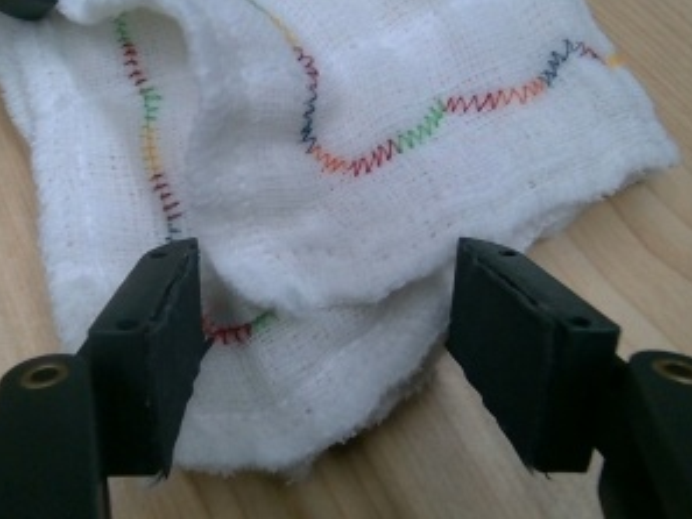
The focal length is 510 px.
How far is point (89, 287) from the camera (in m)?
0.094
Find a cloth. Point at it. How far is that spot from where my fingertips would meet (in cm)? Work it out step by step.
Where the fingertips would meet: at (323, 269), depth ≈ 11.2 cm
Cloth: at (327, 115), depth ≈ 11.5 cm
Ahead = object depth - fingertip depth = 11.5 - 11.2 = 0.3 cm
Right of the fingertips ≈ 0.1 cm
Down from the fingertips ≈ -3.5 cm
Straight-line distance = sqrt(ahead^2 + right^2 + down^2) = sqrt(0.3^2 + 0.1^2 + (-3.5)^2) = 3.5 cm
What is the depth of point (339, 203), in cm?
10.3
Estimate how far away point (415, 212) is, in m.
0.102
